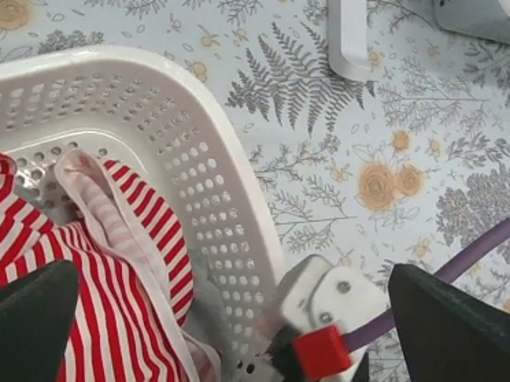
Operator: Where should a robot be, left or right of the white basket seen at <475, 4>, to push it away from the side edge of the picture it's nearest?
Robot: right
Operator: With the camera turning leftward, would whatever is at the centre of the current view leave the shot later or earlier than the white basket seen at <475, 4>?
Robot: later
